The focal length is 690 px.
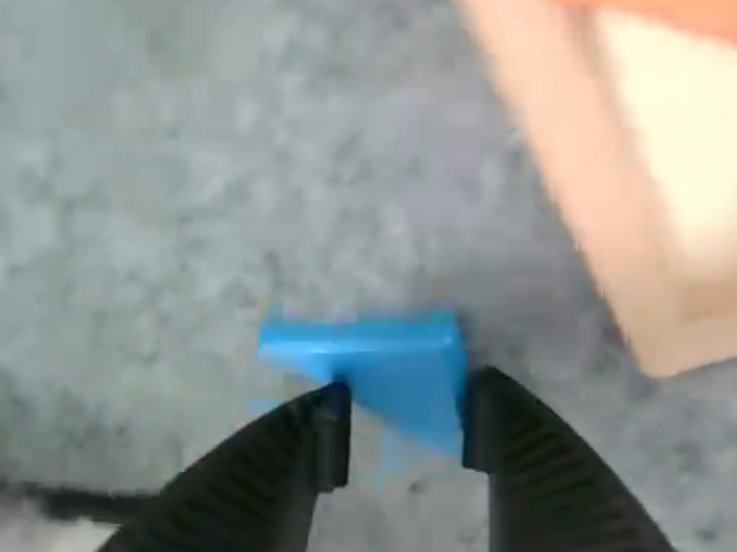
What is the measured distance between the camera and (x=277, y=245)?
11.3 centimetres

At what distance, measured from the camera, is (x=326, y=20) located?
91 mm

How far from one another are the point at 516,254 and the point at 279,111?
4.2cm

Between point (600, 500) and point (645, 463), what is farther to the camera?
point (645, 463)

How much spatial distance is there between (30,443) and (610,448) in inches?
4.63

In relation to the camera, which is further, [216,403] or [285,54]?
[216,403]

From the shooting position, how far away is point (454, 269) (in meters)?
0.11

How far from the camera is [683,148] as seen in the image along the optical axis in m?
0.09

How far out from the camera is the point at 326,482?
111mm

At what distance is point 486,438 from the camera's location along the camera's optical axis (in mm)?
109

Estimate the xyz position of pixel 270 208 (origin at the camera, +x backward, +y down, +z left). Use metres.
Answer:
(-0.109, -0.011, 0.015)

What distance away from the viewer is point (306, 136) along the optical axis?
0.10 metres

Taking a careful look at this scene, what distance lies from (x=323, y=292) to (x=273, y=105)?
33mm

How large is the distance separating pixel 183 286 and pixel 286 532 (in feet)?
0.15

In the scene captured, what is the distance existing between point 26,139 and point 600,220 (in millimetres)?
85

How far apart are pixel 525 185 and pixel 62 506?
126 mm

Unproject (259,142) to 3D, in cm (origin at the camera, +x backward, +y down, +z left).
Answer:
(-10.3, -2.0, 1.6)

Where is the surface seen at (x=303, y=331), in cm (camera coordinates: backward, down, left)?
(-12.0, 1.0, 1.1)

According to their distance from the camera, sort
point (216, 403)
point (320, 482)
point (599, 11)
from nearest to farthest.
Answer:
1. point (599, 11)
2. point (320, 482)
3. point (216, 403)

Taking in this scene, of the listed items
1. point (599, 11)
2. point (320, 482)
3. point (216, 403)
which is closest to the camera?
point (599, 11)

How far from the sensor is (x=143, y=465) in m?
0.15

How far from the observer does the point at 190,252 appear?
0.382 feet

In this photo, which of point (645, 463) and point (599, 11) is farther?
point (645, 463)
